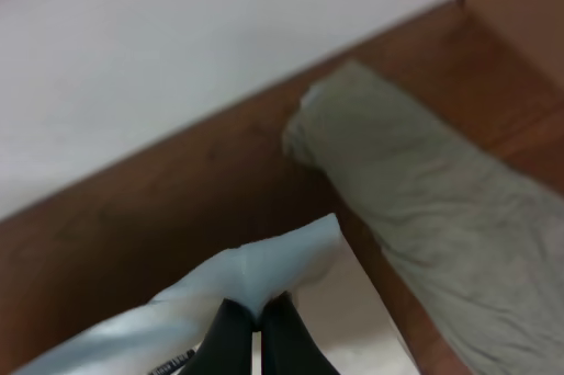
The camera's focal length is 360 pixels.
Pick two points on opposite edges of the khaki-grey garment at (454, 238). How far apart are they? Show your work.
Real size ≈ 22.5 cm
Edge pixels: (416, 295), (504, 165)
Apparent size = √((504 - 416)² + (295 - 165)²) = 157 px
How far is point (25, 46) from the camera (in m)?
0.486
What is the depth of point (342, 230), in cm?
53.9
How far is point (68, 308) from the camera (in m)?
0.612
